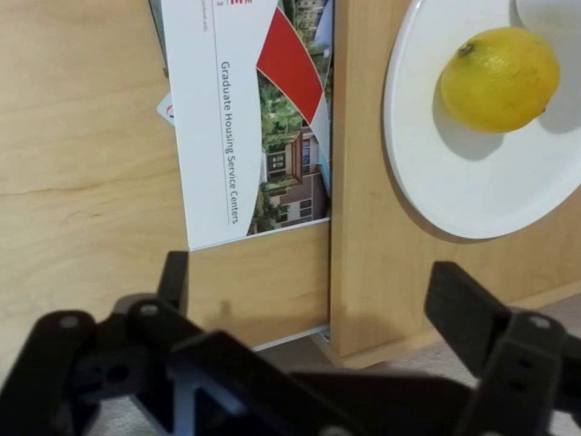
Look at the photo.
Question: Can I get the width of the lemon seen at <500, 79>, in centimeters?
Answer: 7.0 cm.

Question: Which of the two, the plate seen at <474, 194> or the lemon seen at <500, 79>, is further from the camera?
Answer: The plate.

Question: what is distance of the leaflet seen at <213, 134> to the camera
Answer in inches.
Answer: 13.0 in.

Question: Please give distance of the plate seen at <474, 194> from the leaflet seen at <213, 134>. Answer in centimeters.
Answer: 23.4 cm.

